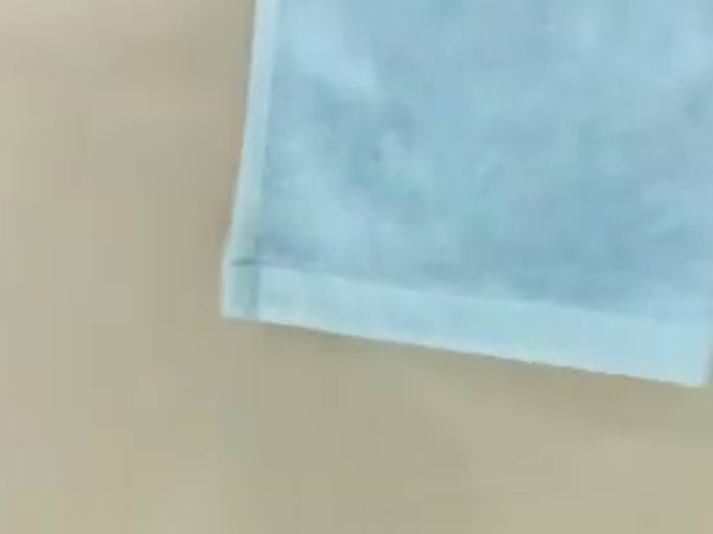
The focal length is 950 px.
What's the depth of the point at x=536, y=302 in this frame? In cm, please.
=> 30.9 centimeters
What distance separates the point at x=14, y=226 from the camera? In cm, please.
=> 34.8 centimeters
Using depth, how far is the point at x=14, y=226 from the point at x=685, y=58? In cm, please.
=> 24.8 centimeters
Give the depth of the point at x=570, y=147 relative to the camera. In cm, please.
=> 30.3 centimeters
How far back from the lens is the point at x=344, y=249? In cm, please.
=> 32.1 centimeters
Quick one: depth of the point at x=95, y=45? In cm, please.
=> 33.5 centimeters
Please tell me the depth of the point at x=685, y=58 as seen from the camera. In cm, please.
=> 29.3 centimeters
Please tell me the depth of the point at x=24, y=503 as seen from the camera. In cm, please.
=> 35.7 centimeters
